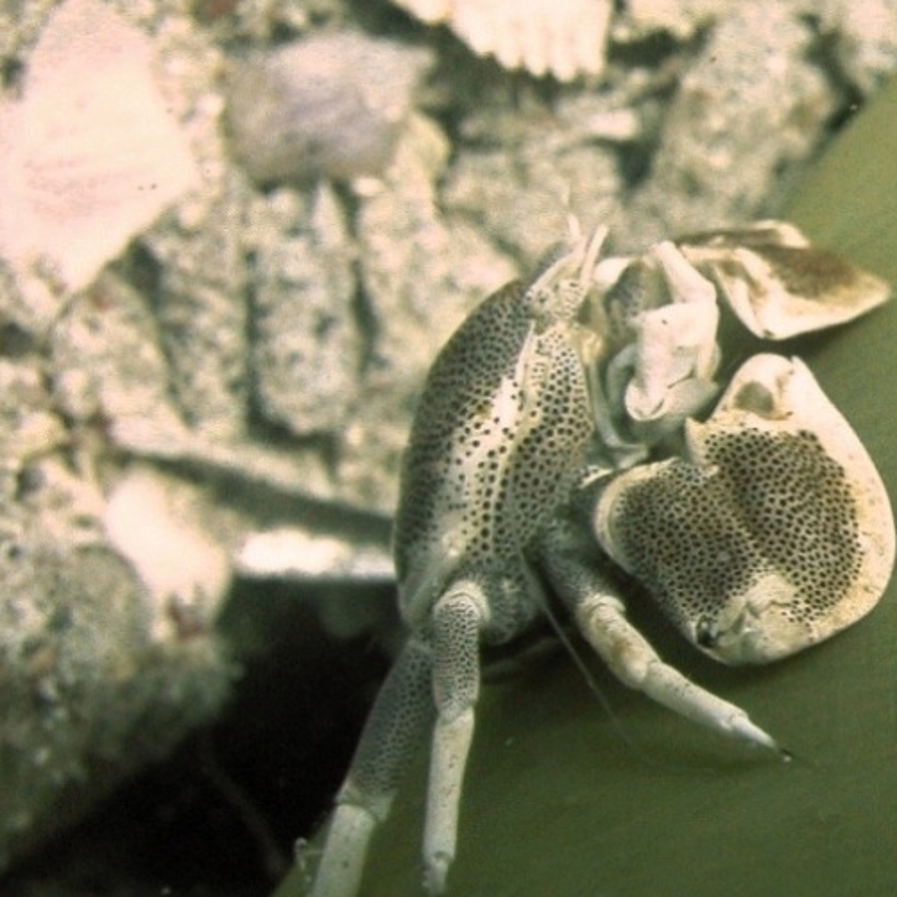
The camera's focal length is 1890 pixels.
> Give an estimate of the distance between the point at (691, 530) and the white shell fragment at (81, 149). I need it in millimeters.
40 mm.
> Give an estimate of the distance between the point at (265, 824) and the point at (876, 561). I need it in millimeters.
47 mm.
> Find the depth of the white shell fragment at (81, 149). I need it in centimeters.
9.8 cm.
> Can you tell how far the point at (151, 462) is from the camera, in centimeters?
10.3 cm.
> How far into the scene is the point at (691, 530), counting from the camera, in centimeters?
8.0 cm.
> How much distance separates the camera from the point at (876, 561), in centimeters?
7.7 cm.
